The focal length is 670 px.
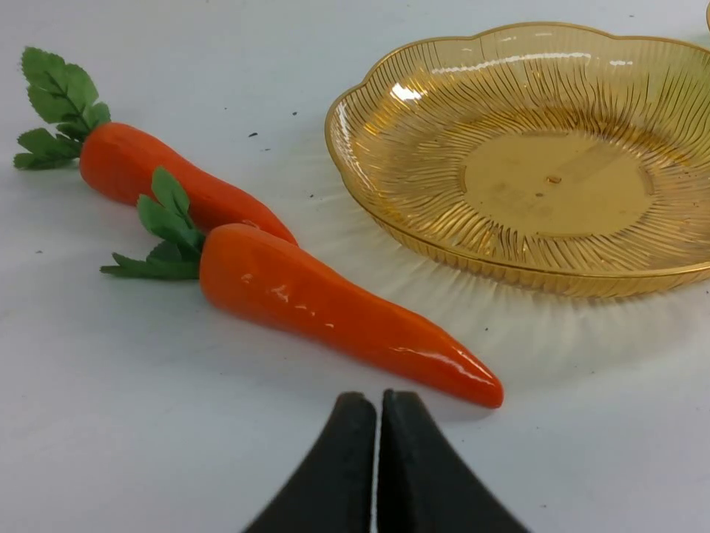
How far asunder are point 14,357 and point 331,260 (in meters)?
0.15

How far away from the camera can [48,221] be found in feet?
1.21

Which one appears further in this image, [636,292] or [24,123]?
[24,123]

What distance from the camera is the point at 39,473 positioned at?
0.25 metres

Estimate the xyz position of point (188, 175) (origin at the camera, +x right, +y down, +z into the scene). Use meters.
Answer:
(-0.086, -0.047, 0.349)

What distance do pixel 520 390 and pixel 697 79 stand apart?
237mm

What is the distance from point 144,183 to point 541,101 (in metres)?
0.25

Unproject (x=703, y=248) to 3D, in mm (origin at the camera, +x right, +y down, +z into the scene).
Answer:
(167, -9, 319)

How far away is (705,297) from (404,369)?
153 mm

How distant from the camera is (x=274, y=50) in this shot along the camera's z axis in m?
0.52

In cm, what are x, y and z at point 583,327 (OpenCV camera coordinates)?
(10.1, 2.7, 29.5)

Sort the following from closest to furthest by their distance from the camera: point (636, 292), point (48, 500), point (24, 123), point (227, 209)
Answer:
point (48, 500)
point (636, 292)
point (227, 209)
point (24, 123)

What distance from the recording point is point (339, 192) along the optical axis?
380mm

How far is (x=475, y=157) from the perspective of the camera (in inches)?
15.45

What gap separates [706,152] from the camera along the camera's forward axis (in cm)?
37.3

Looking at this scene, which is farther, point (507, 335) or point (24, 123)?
point (24, 123)

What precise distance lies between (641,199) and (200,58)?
33.8 cm

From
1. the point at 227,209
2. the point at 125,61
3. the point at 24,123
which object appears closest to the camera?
the point at 227,209

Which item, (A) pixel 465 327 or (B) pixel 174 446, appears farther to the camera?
(A) pixel 465 327

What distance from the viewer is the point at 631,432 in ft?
0.83

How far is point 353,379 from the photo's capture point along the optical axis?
0.909 feet

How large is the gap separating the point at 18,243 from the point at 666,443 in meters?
0.32

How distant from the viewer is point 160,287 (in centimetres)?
32.5
